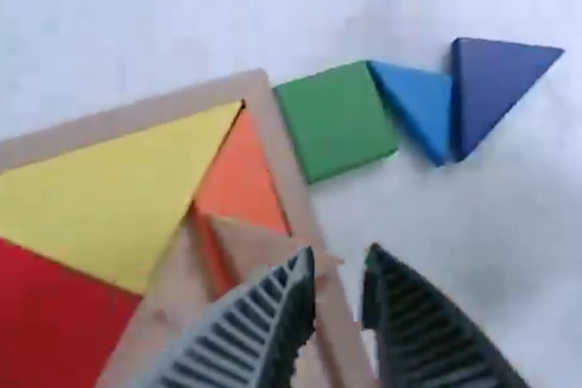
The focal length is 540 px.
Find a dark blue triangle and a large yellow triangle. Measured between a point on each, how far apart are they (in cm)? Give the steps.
Dark blue triangle: pixel (493, 81), depth ≈ 19.4 cm
Large yellow triangle: pixel (108, 198), depth ≈ 16.1 cm
Difference in the image plane ≈ 13.1 cm
Depth difference = 19.4 - 16.1 = 3.3 cm
Total distance = sqrt(difference in the image plane^2 + depth difference^2) = sqrt(13.1^2 + 3.3^2) = 13.5 cm
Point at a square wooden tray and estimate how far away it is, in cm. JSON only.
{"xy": [108, 122], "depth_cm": 16.6}
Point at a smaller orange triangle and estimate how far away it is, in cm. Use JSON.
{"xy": [246, 183], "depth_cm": 17.3}
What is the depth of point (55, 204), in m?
0.157
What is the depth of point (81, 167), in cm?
16.1
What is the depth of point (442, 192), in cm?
18.9
